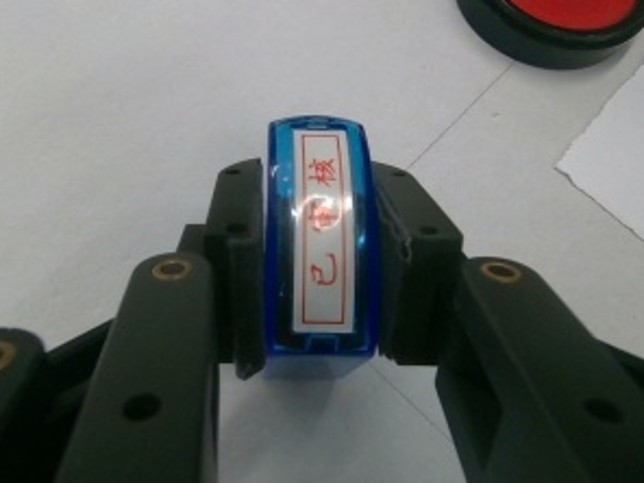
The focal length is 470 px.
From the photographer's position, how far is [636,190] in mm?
164

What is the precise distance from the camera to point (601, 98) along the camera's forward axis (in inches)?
6.89

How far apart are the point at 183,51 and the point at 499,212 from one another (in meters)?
0.116

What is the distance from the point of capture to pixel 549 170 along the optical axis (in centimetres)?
16.2

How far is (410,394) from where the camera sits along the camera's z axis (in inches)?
5.17

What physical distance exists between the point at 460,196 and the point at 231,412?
0.095 meters

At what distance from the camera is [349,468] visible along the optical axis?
12.3cm

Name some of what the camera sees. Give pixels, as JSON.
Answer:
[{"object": "blue stamp", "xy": [323, 246]}]

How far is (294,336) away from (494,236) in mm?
88

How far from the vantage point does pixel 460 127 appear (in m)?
0.163

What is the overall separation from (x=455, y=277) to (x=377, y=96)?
0.095 meters

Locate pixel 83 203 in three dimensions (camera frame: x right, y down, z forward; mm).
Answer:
(-71, -11, 135)

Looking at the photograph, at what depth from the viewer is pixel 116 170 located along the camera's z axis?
0.140m

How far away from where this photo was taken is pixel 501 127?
0.541 ft

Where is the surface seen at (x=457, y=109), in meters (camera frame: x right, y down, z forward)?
(0.045, -0.044, 0.165)

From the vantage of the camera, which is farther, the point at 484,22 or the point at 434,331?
the point at 484,22

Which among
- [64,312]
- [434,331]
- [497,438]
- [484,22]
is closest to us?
[497,438]

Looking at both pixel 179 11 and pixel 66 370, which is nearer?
pixel 66 370
